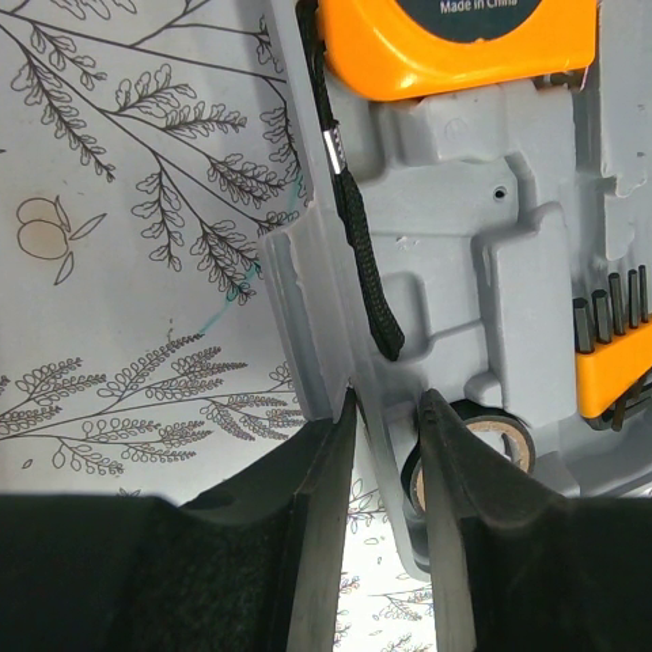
> How far apart are the fingertips and the tool case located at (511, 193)? Give it in mm. No need to be exact. Answer in a sentence.
From the end effector fingertips to the tool case it is 65 mm.
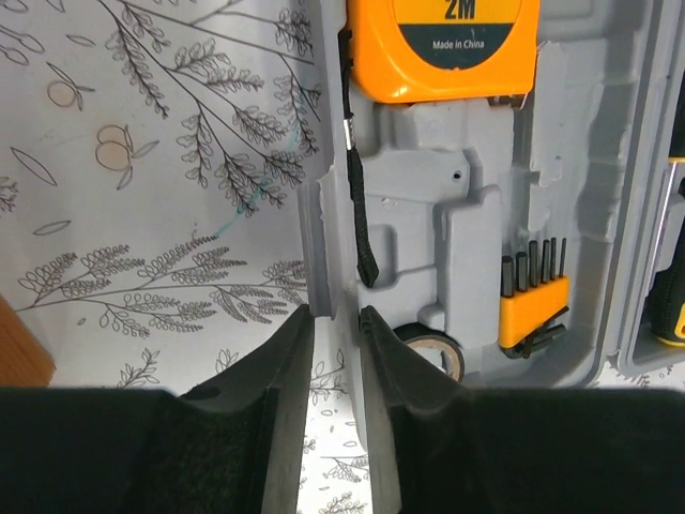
> How far apart are the fingertips and the black-and-yellow screwdriver? Give it in mm. No need to be exact. Answer in a sentence.
From the end effector fingertips to the black-and-yellow screwdriver it is 167 mm.
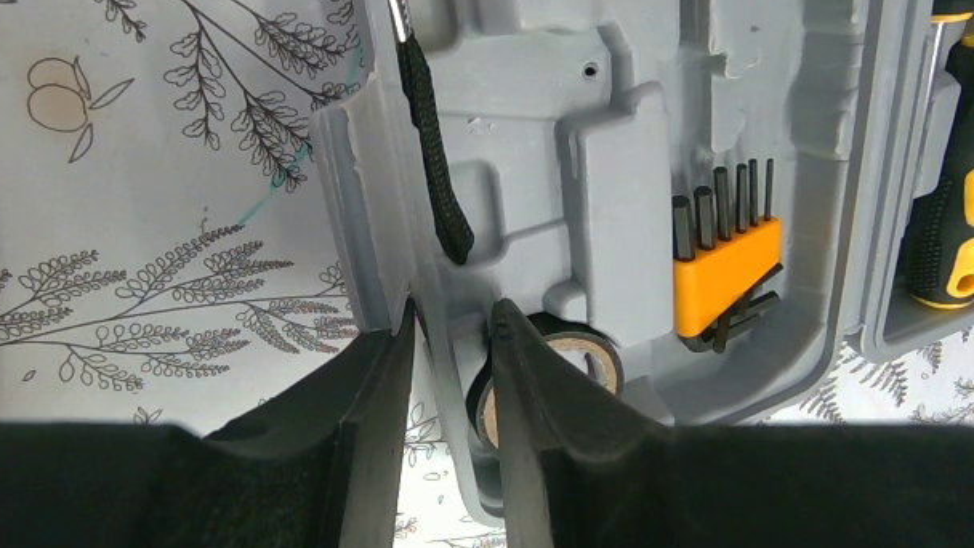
> How far apart are the fingertips and the tool case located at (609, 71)? Give it in mm. No need to be exact. Answer in a sentence.
From the end effector fingertips to the tool case it is 66 mm.
